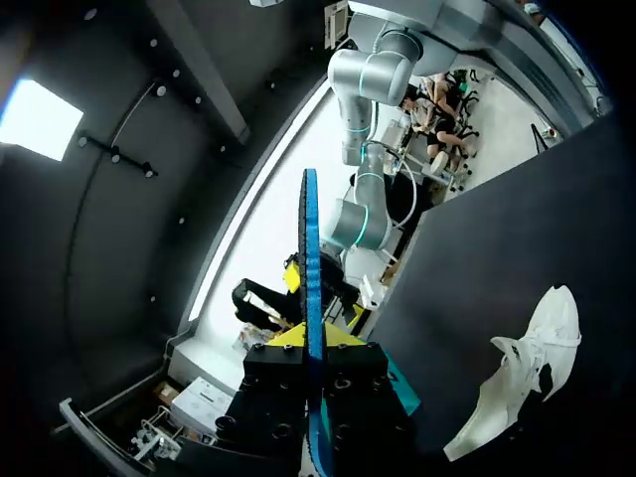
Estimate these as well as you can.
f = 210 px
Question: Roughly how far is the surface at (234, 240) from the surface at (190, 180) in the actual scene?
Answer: Roughly 1.25 m

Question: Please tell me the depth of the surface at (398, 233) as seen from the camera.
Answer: Roughly 3.21 m

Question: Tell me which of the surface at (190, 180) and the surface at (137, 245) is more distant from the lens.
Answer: The surface at (190, 180)

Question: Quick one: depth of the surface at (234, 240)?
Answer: Roughly 3.33 m

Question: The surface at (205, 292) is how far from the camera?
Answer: Roughly 2.95 m

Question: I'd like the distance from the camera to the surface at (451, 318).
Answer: Roughly 0.43 m

